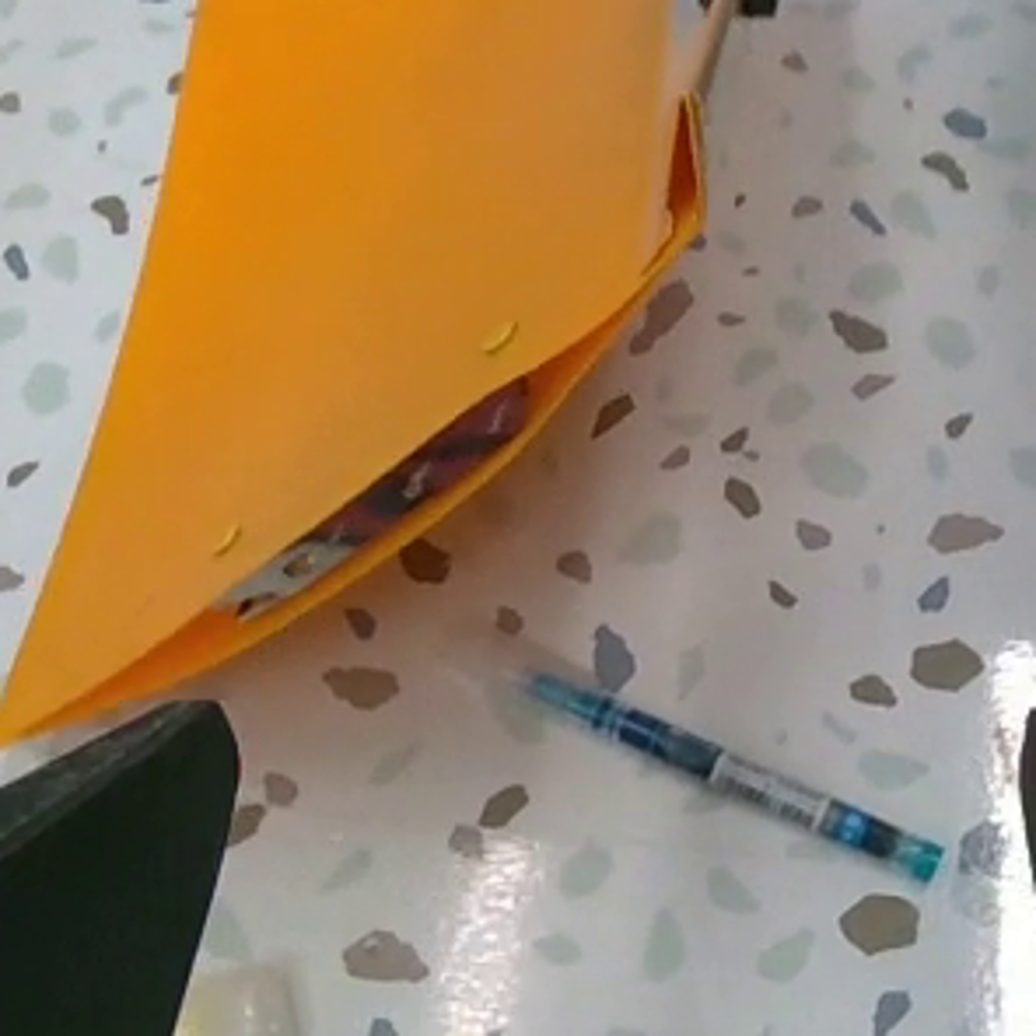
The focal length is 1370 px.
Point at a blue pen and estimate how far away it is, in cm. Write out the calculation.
Pixel: (596, 712)
Edges: (523, 681), (937, 869)
Apparent size = sqrt((937 - 523)**2 + (869 - 681)**2) = 455 px
Physical size ~ 11.5 cm
Depth = focal length * physical size / apparent size = 1370 * 11.5 / 455 = 34.6 cm
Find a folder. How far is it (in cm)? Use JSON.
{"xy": [435, 187], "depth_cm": 31.5}
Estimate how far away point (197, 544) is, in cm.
30.9
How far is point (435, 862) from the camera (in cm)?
33.9
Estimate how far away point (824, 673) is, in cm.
36.2
